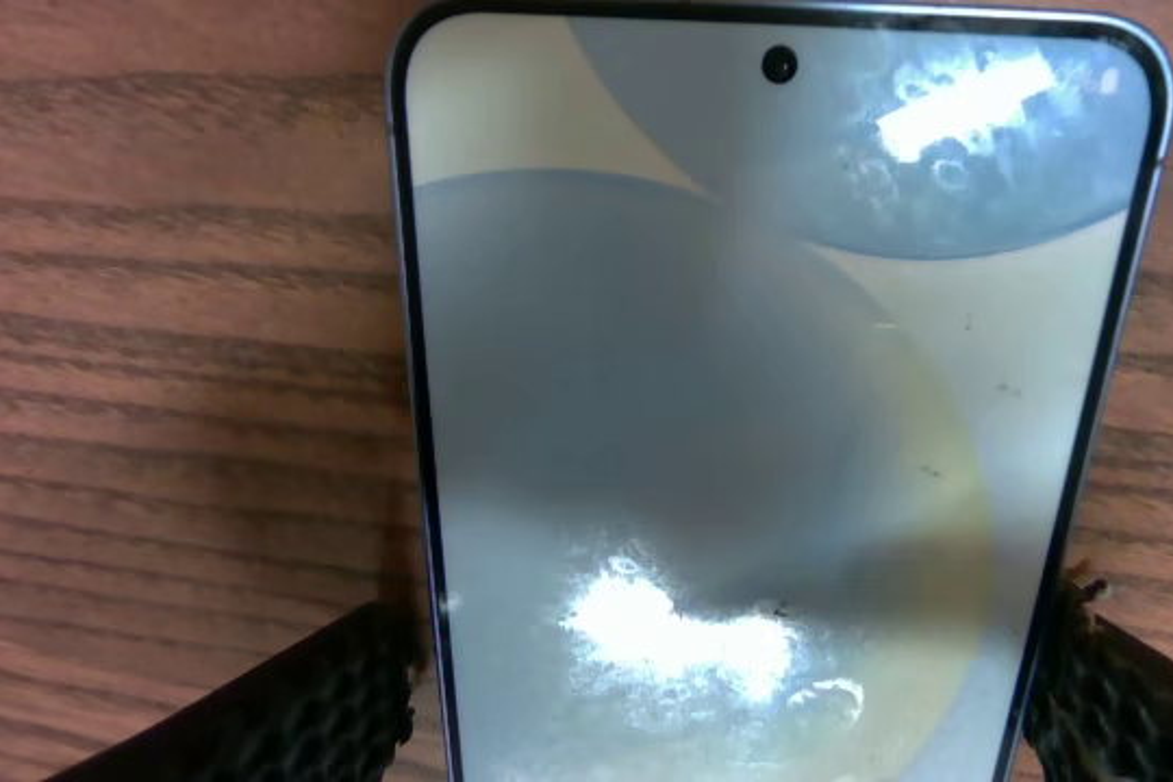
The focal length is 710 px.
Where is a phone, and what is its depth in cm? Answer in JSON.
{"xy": [774, 216], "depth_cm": 7.1}
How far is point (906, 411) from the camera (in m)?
0.077
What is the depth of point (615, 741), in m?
0.094
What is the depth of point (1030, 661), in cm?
8.8
